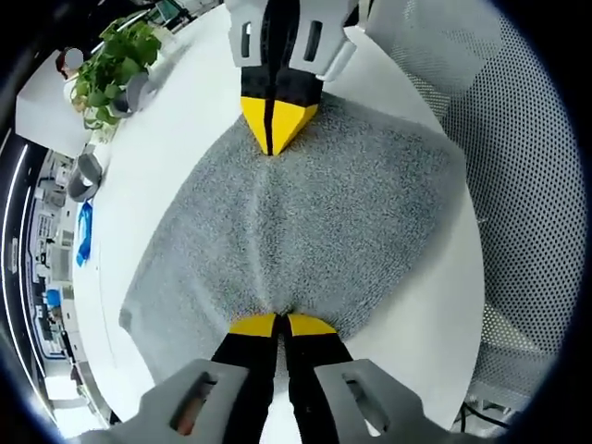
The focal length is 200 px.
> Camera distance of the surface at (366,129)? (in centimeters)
around 11.9 centimeters
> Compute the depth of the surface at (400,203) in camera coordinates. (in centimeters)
around 10.4 centimeters
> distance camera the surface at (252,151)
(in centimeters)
around 14.5 centimeters
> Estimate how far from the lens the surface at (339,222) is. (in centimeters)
around 11.5 centimeters
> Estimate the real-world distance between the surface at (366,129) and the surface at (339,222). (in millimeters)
around 70 millimeters
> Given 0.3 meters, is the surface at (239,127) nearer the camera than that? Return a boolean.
true
